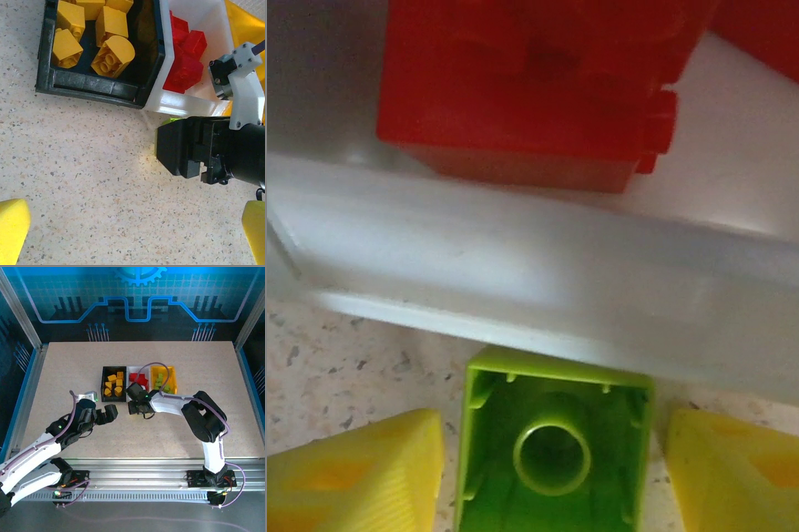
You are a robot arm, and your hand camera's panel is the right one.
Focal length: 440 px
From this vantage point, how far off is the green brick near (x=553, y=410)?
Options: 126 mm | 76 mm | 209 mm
76 mm

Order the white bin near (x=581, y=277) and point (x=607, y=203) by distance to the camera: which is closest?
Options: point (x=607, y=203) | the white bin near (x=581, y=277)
the white bin near (x=581, y=277)

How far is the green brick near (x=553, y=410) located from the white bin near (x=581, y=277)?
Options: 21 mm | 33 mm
33 mm

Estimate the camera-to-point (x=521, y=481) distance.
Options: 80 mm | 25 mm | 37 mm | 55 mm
80 mm

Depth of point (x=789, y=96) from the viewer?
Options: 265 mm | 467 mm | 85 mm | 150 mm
85 mm

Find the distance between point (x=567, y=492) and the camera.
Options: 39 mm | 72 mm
72 mm

